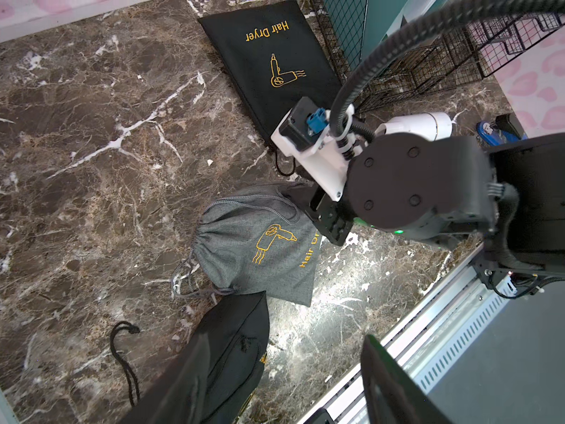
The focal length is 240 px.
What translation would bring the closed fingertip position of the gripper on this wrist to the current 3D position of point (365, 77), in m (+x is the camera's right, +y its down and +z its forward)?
(0.040, -0.112, 0.020)

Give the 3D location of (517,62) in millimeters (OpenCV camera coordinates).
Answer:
(613, -365, 617)

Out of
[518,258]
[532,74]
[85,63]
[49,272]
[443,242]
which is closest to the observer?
[518,258]

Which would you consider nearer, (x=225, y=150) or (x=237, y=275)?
(x=237, y=275)

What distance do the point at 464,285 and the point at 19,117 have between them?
82.7cm

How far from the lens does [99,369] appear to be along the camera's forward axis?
12.94 inches

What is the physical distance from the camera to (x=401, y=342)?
447mm

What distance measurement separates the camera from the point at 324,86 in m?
0.458

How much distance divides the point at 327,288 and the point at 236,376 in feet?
0.657

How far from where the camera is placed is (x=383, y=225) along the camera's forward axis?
14.5 cm

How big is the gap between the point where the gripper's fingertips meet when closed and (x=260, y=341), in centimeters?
23.6

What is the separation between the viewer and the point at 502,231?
0.159m

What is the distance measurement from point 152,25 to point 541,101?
0.918m

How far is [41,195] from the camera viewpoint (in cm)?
33.8

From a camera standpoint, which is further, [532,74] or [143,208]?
[532,74]

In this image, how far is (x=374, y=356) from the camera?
82 millimetres

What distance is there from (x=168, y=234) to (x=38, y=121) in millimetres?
241

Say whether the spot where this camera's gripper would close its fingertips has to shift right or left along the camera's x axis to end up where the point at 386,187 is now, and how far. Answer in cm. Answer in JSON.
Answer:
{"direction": "right", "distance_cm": 6.4}

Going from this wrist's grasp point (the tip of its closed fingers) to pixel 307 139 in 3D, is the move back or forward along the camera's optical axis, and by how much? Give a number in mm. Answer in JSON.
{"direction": "forward", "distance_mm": 111}

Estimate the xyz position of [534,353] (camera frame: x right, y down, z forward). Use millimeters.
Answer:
(551, 289, 518)

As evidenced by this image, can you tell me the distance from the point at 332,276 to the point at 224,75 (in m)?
0.395

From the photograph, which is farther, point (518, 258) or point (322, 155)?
point (322, 155)

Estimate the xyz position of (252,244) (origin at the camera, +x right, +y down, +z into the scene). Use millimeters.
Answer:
(-44, 44, 348)

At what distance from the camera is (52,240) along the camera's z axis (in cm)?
33.5

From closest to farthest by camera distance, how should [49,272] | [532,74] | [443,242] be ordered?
1. [443,242]
2. [49,272]
3. [532,74]

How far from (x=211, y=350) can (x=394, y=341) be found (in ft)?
1.128

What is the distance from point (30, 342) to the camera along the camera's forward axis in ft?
1.032
